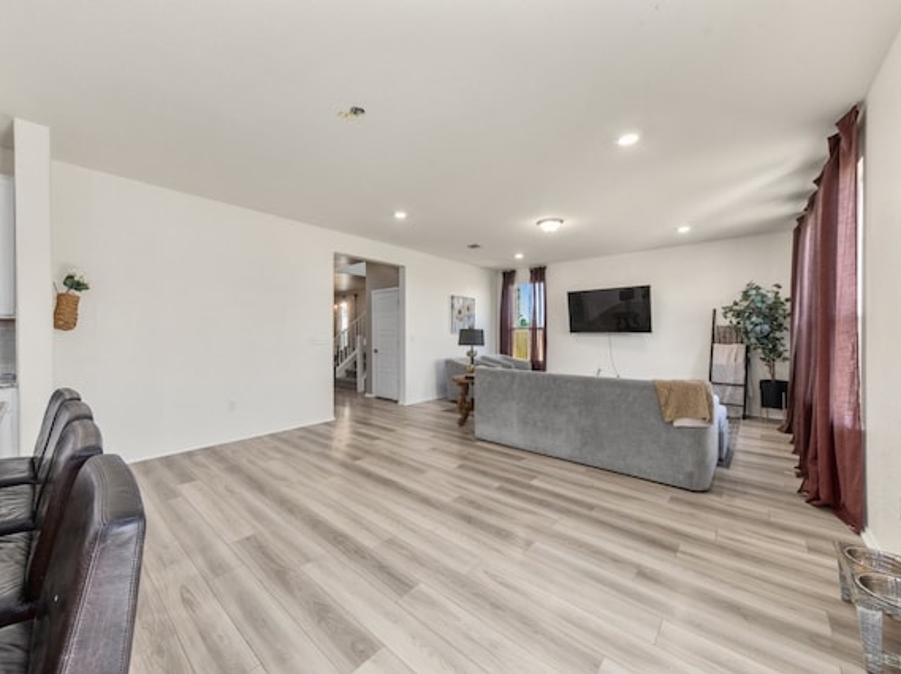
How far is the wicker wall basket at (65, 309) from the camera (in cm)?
308.1
